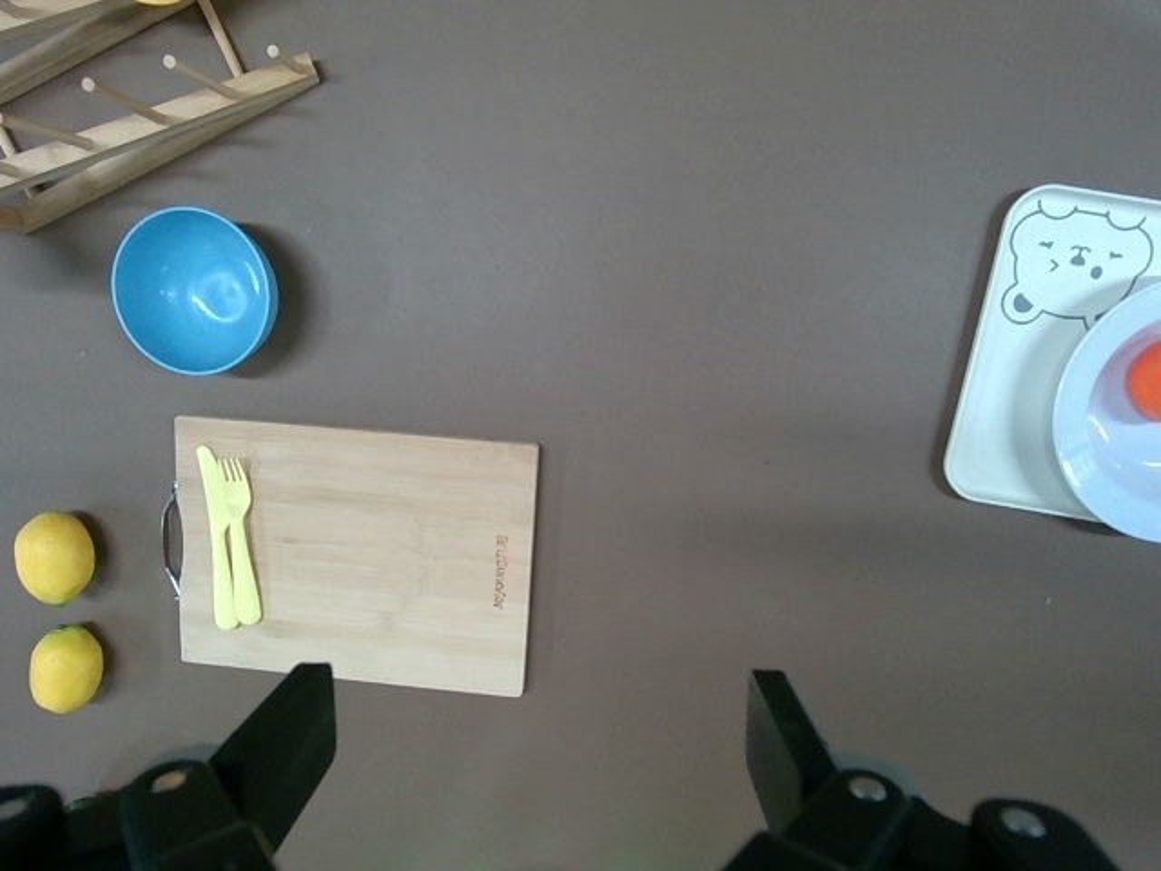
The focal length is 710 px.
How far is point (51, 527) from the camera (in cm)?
62.2
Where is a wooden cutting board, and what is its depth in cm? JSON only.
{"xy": [392, 536], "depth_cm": 63.5}
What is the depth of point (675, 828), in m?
0.67
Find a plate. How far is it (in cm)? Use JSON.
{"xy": [1107, 443], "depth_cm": 59.5}
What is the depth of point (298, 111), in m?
0.59
